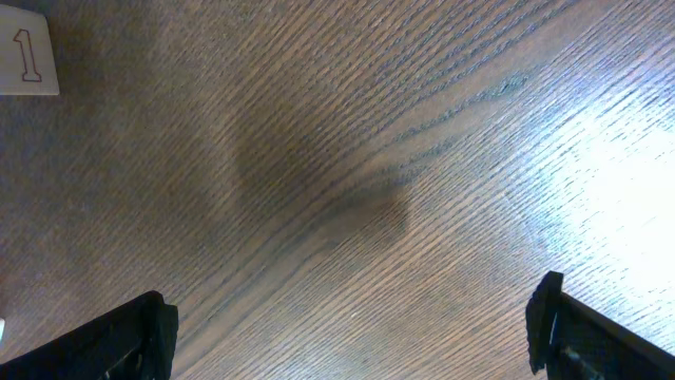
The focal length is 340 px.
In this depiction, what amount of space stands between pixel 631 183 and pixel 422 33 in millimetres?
99

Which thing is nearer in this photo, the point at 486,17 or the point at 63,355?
the point at 63,355

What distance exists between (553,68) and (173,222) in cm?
16.5

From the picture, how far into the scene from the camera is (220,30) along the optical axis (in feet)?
0.425

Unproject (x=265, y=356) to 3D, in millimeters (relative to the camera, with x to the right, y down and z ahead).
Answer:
(-34, 83, 169)

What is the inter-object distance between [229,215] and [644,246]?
172mm

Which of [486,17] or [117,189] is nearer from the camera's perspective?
[486,17]

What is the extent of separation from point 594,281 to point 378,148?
107 mm

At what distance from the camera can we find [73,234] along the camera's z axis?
0.160 metres

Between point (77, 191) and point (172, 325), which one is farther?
point (77, 191)

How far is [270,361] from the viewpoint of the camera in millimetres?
169

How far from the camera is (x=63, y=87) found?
141 millimetres

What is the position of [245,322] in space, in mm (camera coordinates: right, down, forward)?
(-43, 64, 164)

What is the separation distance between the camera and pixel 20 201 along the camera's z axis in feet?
0.517

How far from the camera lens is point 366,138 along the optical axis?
13.6cm

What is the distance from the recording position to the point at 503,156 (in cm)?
13.2

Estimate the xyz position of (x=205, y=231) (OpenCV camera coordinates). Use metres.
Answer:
(-0.058, 0.019, 0.153)

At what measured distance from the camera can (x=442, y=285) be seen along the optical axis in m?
0.149

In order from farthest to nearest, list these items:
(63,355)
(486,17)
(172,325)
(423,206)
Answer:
(423,206) → (486,17) → (172,325) → (63,355)

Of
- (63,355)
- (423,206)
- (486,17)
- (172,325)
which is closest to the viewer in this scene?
(63,355)

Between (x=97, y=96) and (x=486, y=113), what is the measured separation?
0.514ft

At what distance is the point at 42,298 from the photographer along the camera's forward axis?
172 mm

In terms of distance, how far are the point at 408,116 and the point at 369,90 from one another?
0.059 feet
